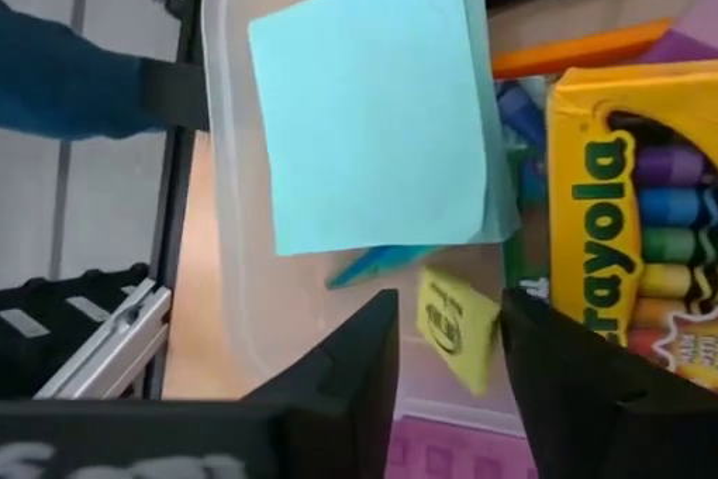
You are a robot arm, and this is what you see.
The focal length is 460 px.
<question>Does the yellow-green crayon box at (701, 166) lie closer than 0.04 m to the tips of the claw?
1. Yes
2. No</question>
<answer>2</answer>
